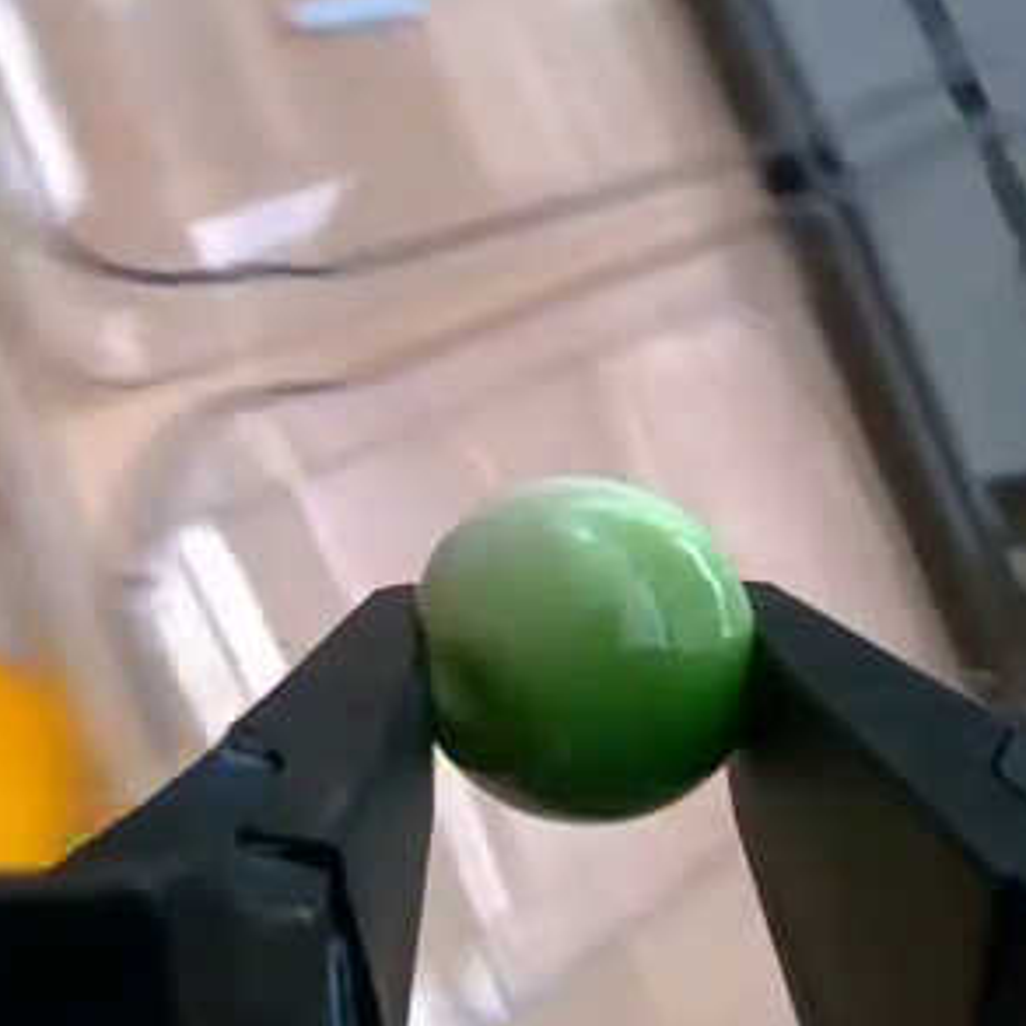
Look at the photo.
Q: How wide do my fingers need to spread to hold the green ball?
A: Probably around 27 millimetres.
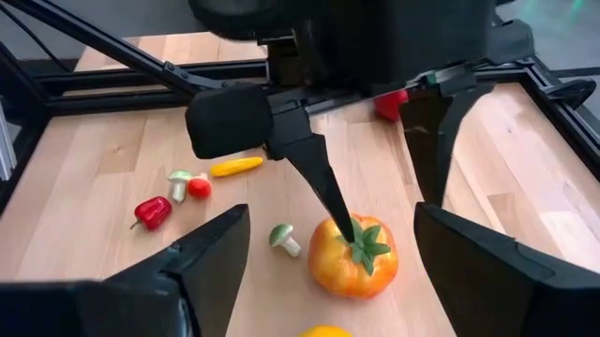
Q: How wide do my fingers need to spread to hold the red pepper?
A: Probably around 35 millimetres.
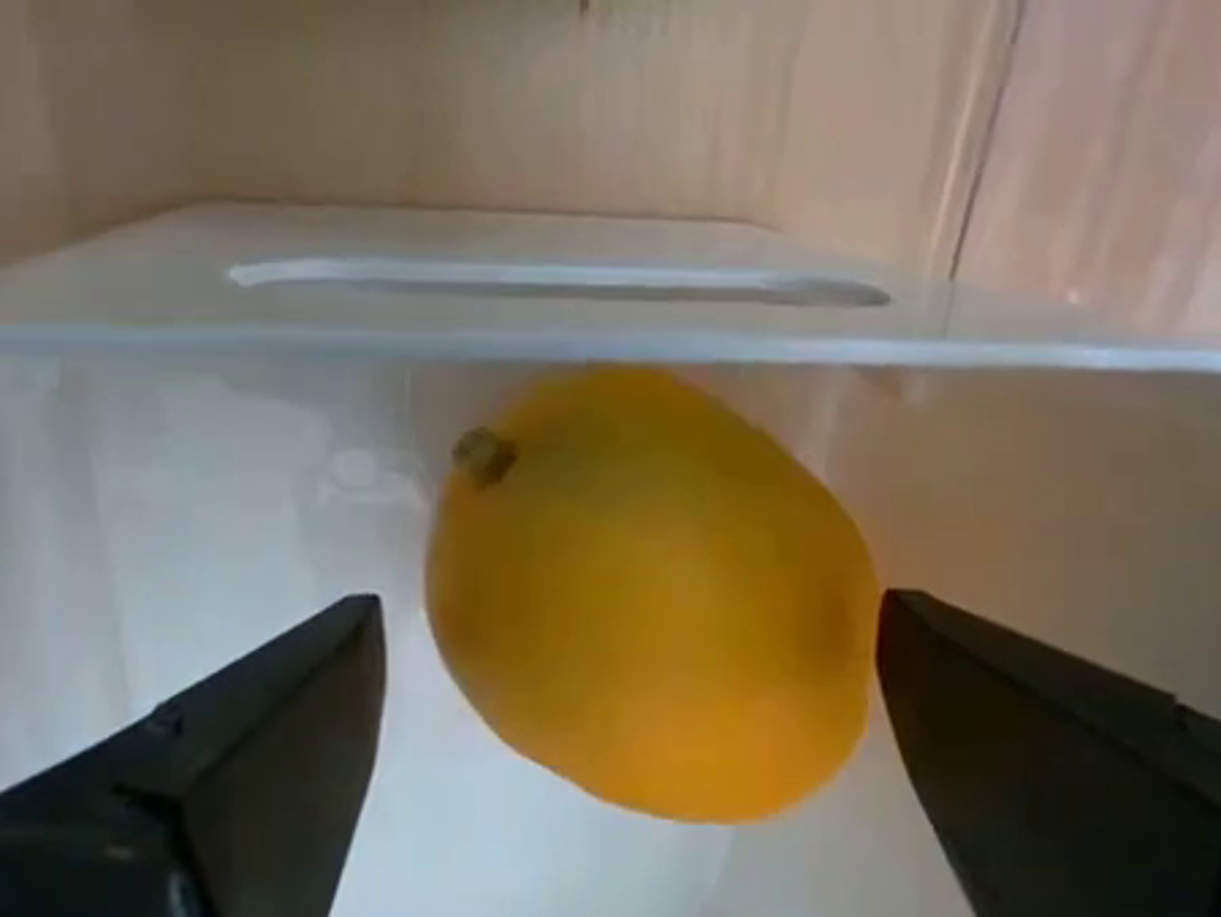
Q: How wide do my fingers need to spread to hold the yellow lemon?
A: Probably around 62 millimetres.
